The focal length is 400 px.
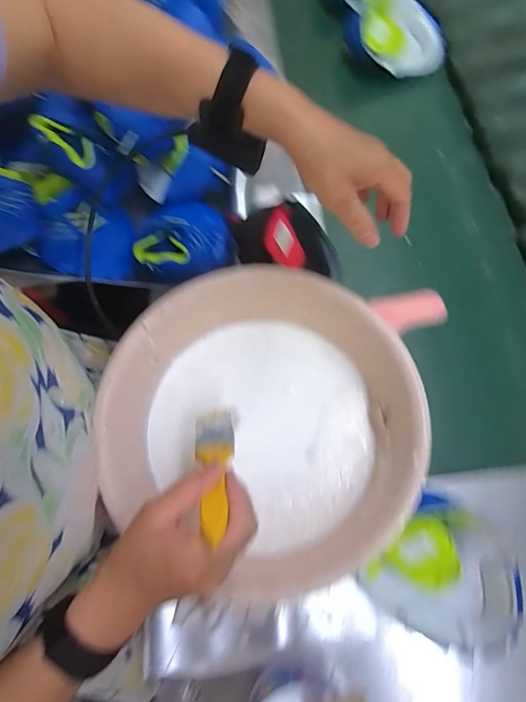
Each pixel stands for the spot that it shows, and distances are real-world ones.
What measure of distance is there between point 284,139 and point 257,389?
10.41 inches

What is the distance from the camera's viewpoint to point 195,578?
0.873ft

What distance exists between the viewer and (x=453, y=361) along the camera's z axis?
0.608m

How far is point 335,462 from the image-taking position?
43.5 cm

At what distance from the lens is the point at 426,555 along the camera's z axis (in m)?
0.406

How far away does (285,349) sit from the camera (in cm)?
47.8

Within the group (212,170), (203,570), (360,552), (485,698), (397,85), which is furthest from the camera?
(397,85)

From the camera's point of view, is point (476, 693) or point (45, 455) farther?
point (476, 693)

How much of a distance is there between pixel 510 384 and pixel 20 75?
65.1 centimetres

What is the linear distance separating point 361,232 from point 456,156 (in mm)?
448

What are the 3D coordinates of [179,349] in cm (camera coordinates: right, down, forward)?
(-9.7, -0.2, 47.0)

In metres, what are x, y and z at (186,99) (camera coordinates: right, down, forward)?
(-0.061, -0.201, 0.322)

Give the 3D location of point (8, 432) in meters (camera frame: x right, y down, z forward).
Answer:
(-0.153, 0.049, 0.243)

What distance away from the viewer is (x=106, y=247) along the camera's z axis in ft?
1.790

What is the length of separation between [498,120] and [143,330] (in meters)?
0.669

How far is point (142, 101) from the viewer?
0.341 meters

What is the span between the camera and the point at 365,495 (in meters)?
0.397

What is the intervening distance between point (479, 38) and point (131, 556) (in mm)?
957

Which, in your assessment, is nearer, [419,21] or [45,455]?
[45,455]

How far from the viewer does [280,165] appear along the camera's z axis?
619 mm

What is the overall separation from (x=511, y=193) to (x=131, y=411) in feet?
2.117

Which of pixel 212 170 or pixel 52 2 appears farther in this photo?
pixel 212 170

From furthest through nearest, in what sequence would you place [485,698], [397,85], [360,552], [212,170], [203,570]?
[397,85] → [212,170] → [485,698] → [360,552] → [203,570]
